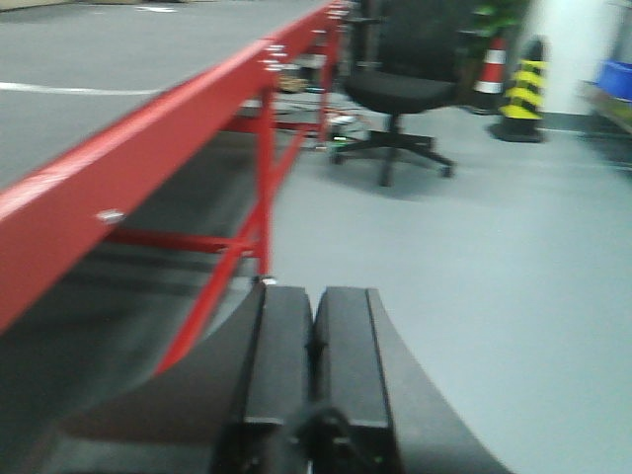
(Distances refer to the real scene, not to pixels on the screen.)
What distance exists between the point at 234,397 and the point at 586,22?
3507 millimetres

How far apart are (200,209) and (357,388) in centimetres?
206.4

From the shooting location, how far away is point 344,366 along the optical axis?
0.09 m

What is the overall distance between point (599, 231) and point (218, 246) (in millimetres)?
1571

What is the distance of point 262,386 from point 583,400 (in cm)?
142.0

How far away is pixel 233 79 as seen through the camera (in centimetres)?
92.7

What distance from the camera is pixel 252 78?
104.9cm

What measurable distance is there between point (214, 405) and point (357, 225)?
1.95 meters

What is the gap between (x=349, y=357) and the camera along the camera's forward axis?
0.10 meters

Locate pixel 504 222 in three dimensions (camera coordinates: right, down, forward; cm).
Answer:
(85.5, 3.8, 206.9)

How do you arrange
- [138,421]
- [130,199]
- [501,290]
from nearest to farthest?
[138,421] → [130,199] → [501,290]

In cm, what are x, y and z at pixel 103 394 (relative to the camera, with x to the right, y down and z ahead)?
(-49.9, 45.2, 121.4)

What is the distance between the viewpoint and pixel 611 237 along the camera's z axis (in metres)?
1.98

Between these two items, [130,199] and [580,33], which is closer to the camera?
[130,199]

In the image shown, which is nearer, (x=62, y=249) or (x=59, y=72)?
(x=62, y=249)

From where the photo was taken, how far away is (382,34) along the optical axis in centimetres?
255.4

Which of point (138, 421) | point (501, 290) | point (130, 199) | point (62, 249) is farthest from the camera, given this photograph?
point (501, 290)

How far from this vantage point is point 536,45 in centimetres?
286.2

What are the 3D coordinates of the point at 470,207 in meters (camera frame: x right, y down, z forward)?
(0.753, -0.026, 2.187)

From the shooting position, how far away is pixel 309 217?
6.775 feet

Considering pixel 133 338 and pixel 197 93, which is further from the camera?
pixel 133 338

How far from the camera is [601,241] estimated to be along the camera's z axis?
6.382ft

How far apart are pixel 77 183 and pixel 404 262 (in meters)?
1.44
